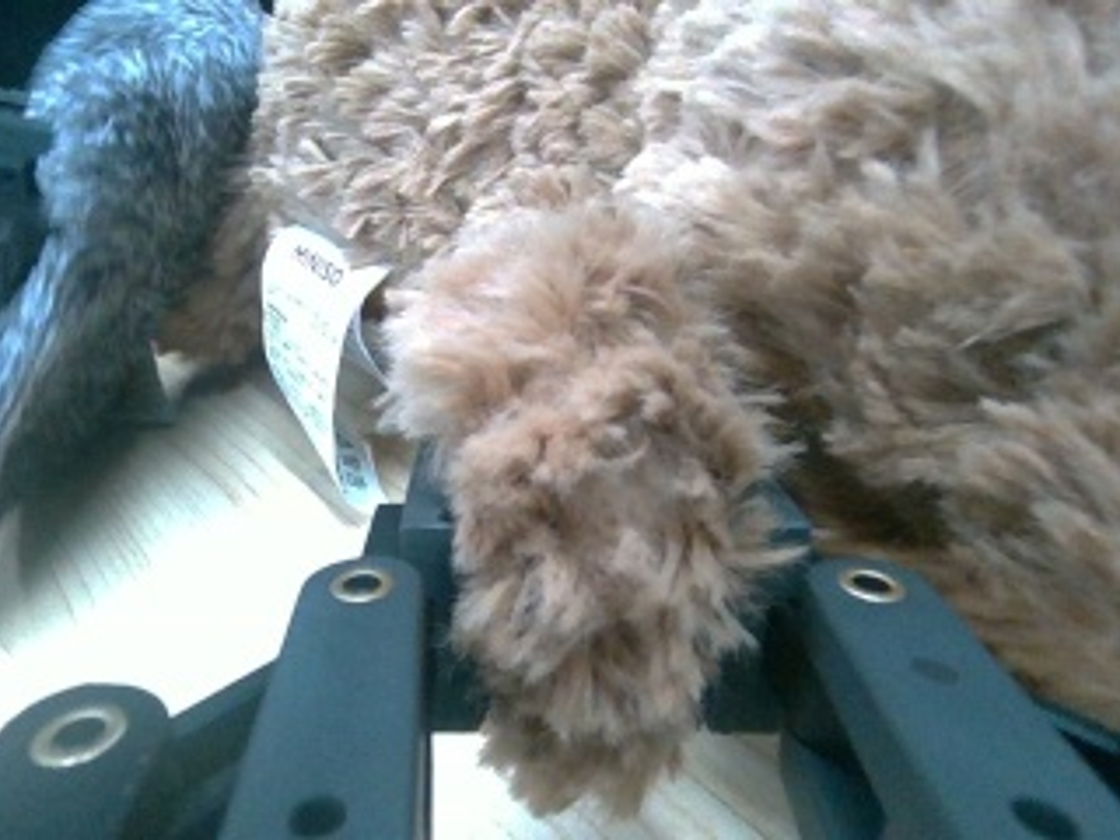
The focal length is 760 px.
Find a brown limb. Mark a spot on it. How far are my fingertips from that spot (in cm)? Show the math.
Where the fingertips would meet: at (566, 464), depth ≈ 11.2 cm
Brown limb: at (589, 526), depth ≈ 7.3 cm
Forward = object depth - fingertip depth = 7.3 - 11.2 = -3.9 cm
Right of the fingertips ≈ -0.1 cm
Down from the fingertips ≈ 0.4 cm
Straight-line distance = √(forward² + right² + down²) = √((-3.9)² + (-0.1)² + 0.4²) = 3.9 cm
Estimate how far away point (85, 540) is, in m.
0.228
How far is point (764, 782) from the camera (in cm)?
10.1
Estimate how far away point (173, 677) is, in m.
0.178
